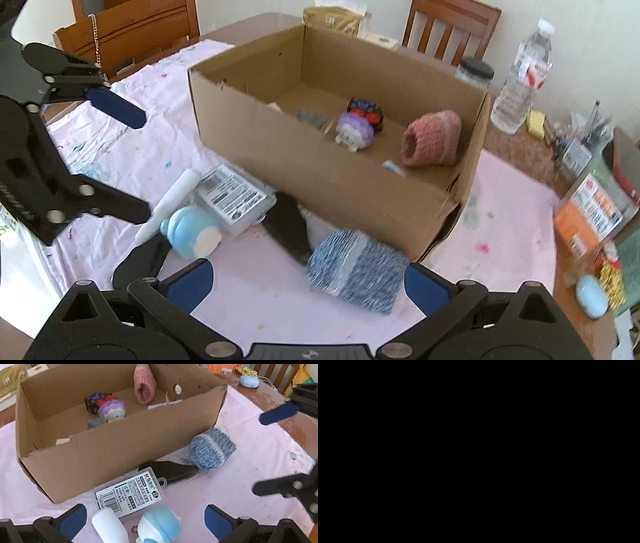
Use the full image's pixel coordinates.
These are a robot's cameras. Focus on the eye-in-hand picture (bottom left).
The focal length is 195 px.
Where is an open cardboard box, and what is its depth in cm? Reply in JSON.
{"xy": [127, 447], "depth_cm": 23.7}
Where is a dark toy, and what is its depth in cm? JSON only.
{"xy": [96, 402], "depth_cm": 35.1}
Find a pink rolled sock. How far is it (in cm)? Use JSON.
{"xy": [144, 384], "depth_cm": 35.8}
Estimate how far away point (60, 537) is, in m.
0.07
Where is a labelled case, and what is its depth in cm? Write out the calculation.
Pixel: (131, 492)
Endpoints: (122, 480), (137, 511)
Span in pixels = √((137 − 122)² + (511 − 480)²) = 34 px
True span ≈ 4.5 cm
Distance = focal length × true span / span in pixels = 195 × 4.5 / 34 = 25.8 cm
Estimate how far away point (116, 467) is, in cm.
25.9
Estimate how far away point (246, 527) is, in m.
0.08
